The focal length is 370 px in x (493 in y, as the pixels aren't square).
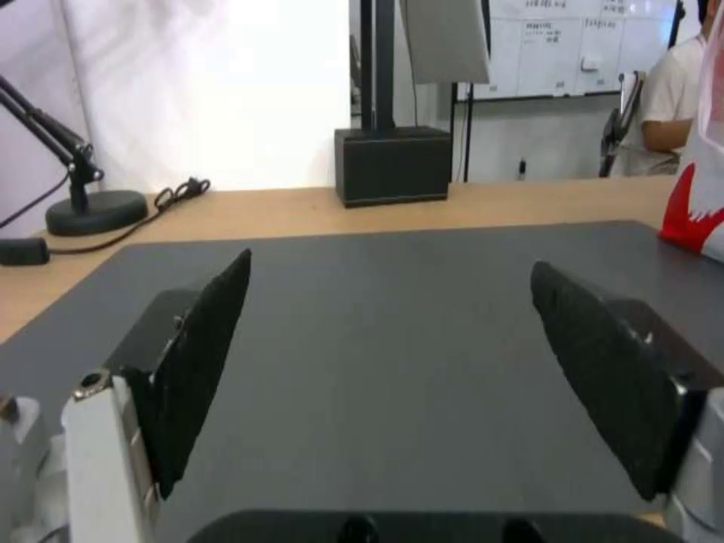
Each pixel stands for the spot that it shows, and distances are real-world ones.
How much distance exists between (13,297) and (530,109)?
10.526ft

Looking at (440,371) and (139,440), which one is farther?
(440,371)

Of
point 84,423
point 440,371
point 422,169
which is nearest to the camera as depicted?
point 84,423

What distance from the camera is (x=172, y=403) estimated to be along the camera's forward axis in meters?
0.08

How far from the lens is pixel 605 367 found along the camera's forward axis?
3.63 inches

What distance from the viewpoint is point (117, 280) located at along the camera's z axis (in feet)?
1.43

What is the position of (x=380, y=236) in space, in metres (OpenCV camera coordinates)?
(0.029, -0.041, 0.547)

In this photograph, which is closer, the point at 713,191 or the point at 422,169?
the point at 713,191

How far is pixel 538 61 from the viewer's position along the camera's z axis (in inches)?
104.41

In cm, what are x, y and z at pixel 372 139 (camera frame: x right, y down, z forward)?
(2.0, -17.7, 64.1)

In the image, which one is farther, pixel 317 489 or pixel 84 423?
pixel 317 489

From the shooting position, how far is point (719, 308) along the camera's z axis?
0.36m

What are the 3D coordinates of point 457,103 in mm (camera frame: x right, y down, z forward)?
(699, -926, 2652)

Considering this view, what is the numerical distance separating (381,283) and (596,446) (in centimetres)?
24.1

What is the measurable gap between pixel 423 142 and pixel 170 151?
54.2 centimetres

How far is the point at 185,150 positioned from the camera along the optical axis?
2.573ft

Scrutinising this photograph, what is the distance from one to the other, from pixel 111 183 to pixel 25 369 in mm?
616

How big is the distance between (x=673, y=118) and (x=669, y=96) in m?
0.08

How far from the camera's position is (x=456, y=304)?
0.38 meters

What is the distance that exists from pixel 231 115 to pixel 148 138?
18.6 centimetres

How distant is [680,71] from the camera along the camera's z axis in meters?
1.70

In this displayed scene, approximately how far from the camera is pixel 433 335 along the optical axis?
336 mm

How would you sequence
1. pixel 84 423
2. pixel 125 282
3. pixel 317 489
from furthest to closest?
pixel 125 282, pixel 317 489, pixel 84 423
